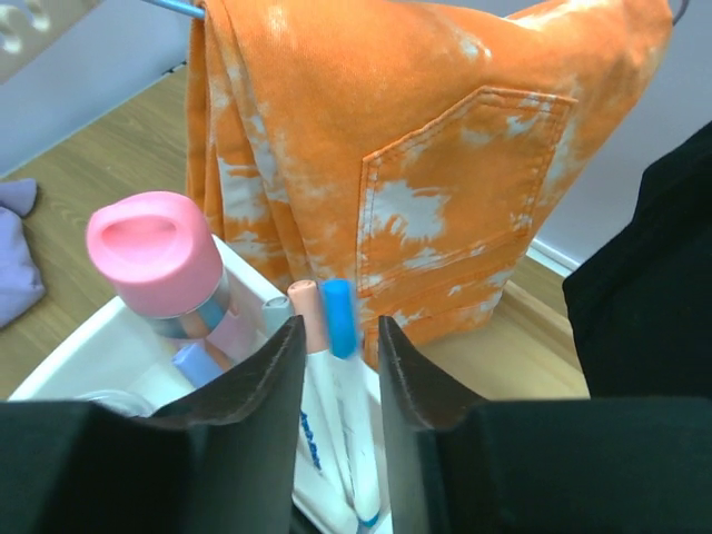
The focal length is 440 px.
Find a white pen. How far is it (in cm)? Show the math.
Location: (347, 366)
Edge pixels: (339, 405), (368, 400)
Size in pixels = √((368 - 339)² + (405 - 400)²) = 29 px
Actual size ≈ 1.1 cm
Distance from the camera = focal length × actual size / size in pixels = 440 × 1.1 / 29 = 16.7 cm
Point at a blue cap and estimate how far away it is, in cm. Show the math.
Location: (349, 338)
Edge pixels: (326, 321), (354, 317)
Size in pixels = √((354 - 326)² + (321 - 317)²) = 28 px
Actual size ≈ 1.0 cm
Distance from the camera = focal length × actual size / size in pixels = 440 × 1.0 / 28 = 15.7 cm
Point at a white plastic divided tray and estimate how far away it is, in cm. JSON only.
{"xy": [112, 353], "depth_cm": 23.0}
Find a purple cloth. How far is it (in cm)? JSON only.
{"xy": [20, 283], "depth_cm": 47.1}
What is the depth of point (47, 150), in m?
0.62
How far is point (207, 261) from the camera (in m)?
0.17
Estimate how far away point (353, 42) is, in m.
0.18
